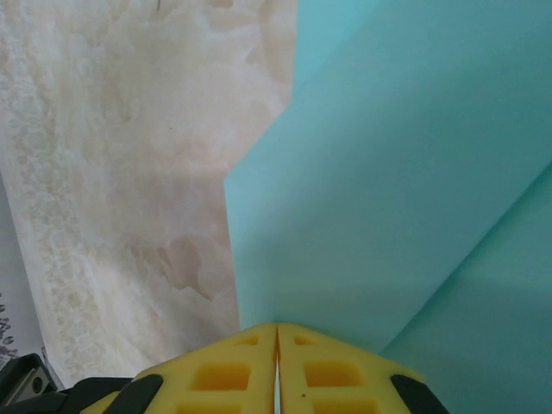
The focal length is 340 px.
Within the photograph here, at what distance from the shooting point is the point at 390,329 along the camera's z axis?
0.08 metres

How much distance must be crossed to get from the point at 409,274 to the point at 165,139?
112 mm

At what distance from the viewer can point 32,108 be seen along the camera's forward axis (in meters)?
0.28

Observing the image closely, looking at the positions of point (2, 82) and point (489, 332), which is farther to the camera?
point (2, 82)

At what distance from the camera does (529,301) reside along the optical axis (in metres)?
0.06

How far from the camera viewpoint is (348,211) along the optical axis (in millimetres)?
80

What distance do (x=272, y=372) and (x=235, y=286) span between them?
0.214 ft

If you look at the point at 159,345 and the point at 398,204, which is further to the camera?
the point at 159,345

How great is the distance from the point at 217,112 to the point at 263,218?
43mm

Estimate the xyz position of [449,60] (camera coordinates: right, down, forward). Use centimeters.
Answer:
(3.2, -2.7, 6.1)

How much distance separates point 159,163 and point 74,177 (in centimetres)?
13.0

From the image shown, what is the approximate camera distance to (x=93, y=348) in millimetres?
310

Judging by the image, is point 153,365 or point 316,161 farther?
point 153,365

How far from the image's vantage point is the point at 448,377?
0.07 metres

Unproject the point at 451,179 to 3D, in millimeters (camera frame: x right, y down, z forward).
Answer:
(34, -6, 65)

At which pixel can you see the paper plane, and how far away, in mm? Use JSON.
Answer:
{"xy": [388, 172], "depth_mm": 72}

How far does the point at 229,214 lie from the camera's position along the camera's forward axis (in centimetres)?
10.8

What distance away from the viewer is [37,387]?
131 mm
